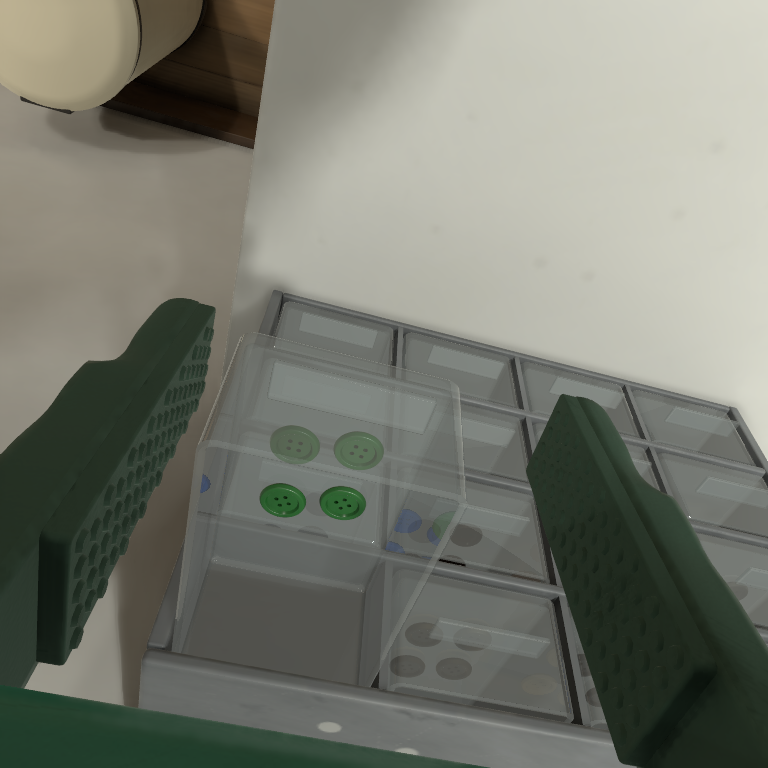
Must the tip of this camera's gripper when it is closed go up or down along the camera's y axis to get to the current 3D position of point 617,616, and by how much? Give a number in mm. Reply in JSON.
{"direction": "down", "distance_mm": 36}

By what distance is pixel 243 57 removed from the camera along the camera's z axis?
1.187 m

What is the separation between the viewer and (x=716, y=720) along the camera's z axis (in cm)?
7.9

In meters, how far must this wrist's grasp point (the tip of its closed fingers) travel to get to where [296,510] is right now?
0.169

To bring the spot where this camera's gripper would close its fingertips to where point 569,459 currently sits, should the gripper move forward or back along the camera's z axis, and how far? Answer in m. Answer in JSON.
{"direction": "back", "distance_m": 0.018}

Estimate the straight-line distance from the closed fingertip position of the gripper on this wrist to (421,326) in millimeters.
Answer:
369

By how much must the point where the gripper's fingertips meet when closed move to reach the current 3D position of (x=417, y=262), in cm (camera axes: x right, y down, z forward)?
(2.5, -9.0, 33.0)

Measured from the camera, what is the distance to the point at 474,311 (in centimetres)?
50.0

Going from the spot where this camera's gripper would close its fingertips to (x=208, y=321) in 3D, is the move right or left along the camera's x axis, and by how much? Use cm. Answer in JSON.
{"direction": "left", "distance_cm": 3.4}

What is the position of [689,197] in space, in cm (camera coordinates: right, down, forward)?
(20.7, -12.6, 43.6)

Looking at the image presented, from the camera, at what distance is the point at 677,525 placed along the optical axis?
0.106 meters

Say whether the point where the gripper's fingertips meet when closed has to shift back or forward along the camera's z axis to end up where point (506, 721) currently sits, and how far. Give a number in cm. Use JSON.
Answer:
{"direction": "forward", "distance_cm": 13.8}

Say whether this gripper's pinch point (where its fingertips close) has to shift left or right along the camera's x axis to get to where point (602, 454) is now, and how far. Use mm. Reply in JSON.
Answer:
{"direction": "right", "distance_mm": 42}

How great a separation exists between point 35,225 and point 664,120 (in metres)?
0.736

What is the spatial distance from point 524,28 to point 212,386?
0.448m

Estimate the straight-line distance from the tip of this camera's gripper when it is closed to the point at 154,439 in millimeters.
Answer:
58

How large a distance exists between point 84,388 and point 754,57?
43.6cm

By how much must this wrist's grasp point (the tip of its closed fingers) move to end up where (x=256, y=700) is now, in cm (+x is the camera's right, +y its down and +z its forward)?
(-5.4, 13.7, 13.2)

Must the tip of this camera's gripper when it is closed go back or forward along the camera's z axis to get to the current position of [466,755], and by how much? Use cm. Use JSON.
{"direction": "forward", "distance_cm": 15.6}

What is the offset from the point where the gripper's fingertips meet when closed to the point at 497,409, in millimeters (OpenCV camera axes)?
(81, 18, 312)
